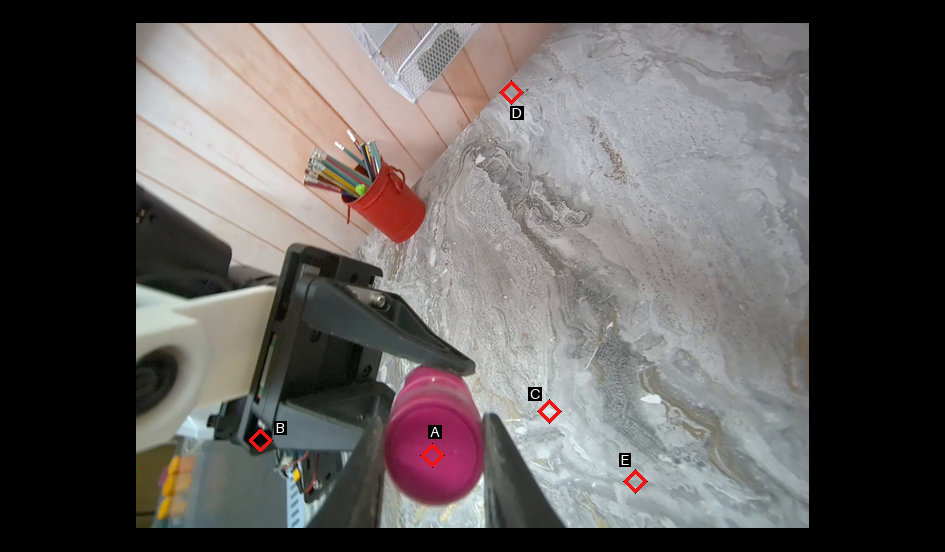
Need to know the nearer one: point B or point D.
Point B.

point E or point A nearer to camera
Point A.

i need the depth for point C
0.280 meters.

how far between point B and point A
0.108 meters.

